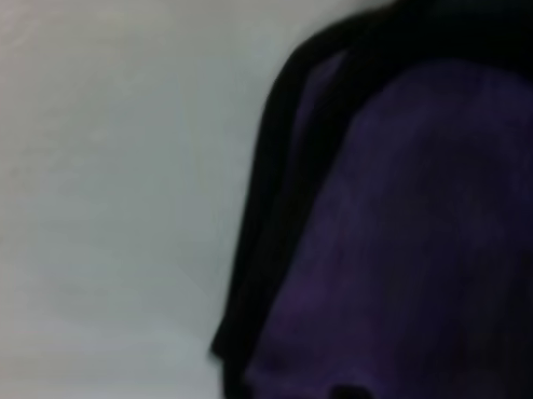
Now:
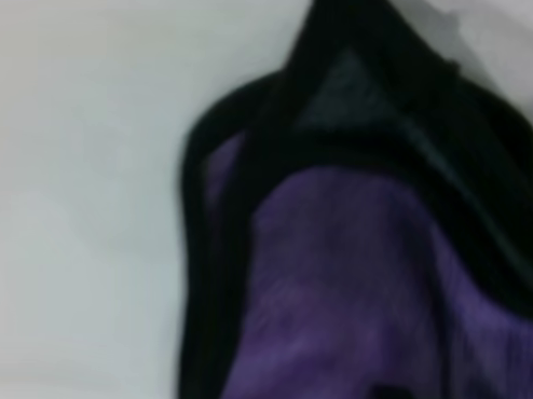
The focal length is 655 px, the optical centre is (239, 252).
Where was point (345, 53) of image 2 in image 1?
out of view
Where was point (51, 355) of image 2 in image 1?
[145, 377]
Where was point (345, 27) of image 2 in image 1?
out of view
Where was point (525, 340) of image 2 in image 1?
out of view
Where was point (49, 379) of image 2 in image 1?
out of view
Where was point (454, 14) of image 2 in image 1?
out of view
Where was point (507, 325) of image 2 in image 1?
out of view
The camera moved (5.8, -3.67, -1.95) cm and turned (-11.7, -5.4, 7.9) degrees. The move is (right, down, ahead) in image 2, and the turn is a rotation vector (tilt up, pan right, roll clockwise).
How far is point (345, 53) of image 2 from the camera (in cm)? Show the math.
Same point in image 1: out of view, so can't triangulate
Depth by eye ~ 13.9 cm
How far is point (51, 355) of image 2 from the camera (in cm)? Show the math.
Same point in image 1: (145, 377)
Lens distortion: small
With the camera's turn undone = (145, 377) rotated by (11.7, 5.4, -7.9) degrees = (217, 249)
Disparity in x = 217 - 51 = 166 px
Pixels from centre = 217 - 239 = -22 px
Depth = (focal length * move right - pixels from centre * move ahead) / disparity = (655 * 5.8 - (-22) * (-1.95)) / 166 = (3799 - 42.9) / 166 = 3756.1 / 166 = 22.6 cm
